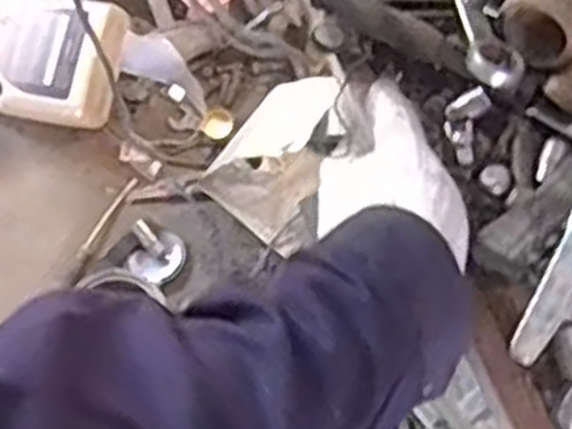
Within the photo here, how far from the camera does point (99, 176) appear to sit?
161.8 centimetres

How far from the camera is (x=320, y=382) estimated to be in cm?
41.1

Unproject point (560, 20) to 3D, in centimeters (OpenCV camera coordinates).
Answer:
(15.7, -11.1, 53.7)

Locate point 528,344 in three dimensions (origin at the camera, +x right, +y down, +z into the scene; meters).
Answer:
(0.123, 0.065, 0.493)

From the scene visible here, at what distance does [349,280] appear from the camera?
0.457 meters

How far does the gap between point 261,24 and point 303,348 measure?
1.296 metres

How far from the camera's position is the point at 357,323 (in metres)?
0.443

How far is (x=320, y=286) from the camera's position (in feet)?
1.464

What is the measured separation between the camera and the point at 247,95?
1643mm

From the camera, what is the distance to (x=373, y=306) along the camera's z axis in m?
0.452

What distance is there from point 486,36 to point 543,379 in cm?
19.5

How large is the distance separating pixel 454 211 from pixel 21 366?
10.04 inches

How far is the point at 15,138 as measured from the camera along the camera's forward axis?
1.651 metres

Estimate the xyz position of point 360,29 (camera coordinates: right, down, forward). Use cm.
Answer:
(4.6, -11.4, 58.1)

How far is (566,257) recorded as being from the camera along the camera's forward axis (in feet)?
1.660
